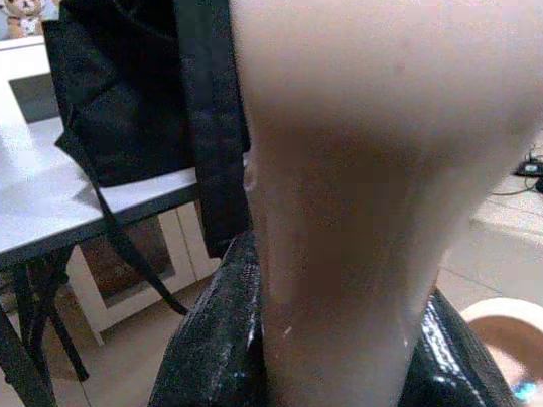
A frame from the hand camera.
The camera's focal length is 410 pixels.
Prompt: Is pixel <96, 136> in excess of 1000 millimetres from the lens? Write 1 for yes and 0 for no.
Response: 0

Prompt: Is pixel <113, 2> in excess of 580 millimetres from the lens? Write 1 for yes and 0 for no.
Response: 0

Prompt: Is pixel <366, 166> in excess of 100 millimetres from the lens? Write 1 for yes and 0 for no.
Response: 0

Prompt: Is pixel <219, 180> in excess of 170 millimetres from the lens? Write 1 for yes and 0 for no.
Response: 1

